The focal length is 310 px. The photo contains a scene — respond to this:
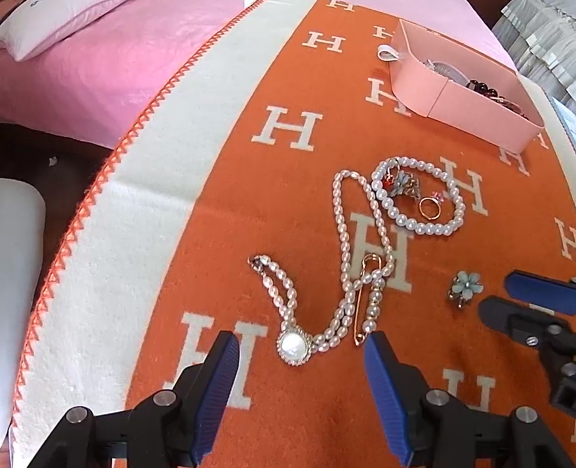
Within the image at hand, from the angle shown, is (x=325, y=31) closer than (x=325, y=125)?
No

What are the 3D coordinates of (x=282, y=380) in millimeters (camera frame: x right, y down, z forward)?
(-4, 73, 145)

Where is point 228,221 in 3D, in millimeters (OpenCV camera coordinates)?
(-35, -8, 185)

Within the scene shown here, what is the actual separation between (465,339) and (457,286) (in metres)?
0.034

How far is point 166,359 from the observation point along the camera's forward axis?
0.467 feet

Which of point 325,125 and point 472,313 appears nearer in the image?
point 472,313

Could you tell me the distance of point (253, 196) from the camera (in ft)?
0.645

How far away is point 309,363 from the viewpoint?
151 millimetres

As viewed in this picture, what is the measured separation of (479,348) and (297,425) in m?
0.123

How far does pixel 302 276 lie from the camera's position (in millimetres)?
174

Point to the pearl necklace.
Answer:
(365, 258)

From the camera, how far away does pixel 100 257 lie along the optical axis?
16.3 centimetres

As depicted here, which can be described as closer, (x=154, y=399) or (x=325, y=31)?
(x=154, y=399)

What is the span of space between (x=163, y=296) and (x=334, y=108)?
0.651 feet

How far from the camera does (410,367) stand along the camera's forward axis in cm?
8.8

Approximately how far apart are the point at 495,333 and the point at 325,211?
0.143 m

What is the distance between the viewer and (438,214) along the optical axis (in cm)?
20.5

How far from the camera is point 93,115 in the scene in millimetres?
609
